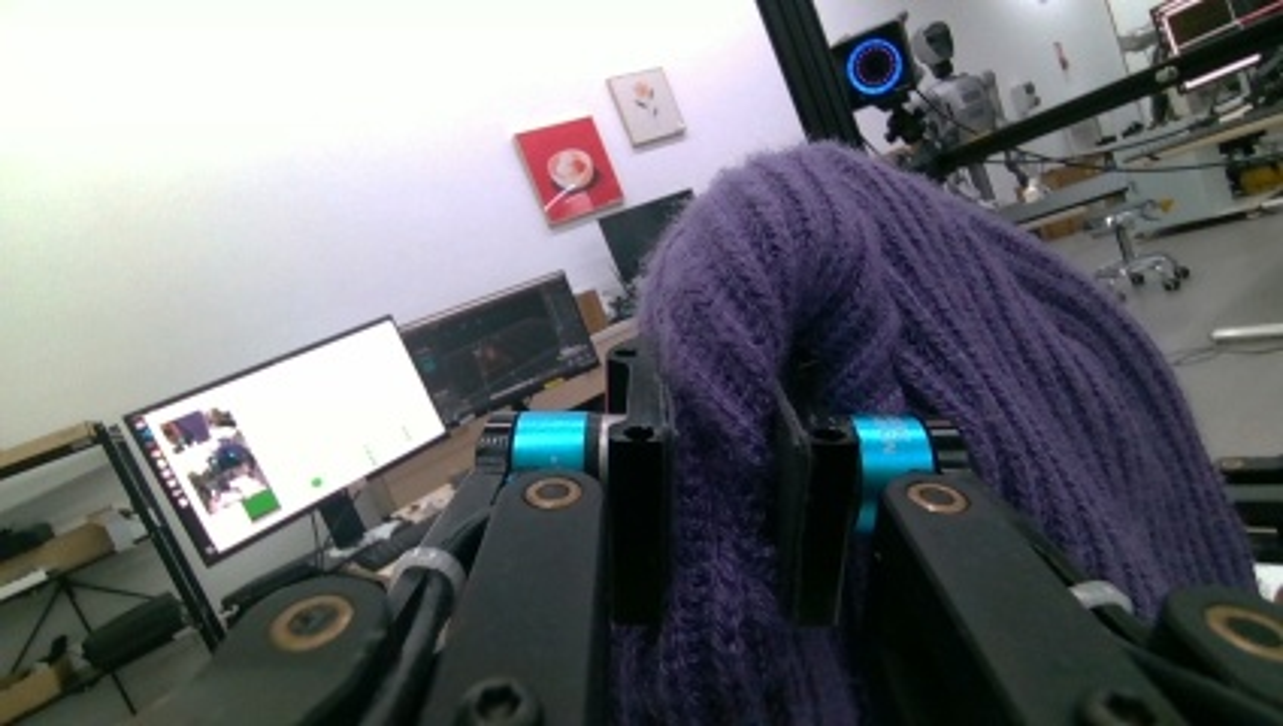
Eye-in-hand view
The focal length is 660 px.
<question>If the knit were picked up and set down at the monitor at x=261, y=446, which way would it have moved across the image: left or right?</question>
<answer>Left.</answer>
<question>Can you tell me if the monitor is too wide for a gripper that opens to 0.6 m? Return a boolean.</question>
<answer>False</answer>
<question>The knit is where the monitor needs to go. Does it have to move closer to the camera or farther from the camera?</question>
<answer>Closer.</answer>
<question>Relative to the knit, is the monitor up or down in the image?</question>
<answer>Down.</answer>
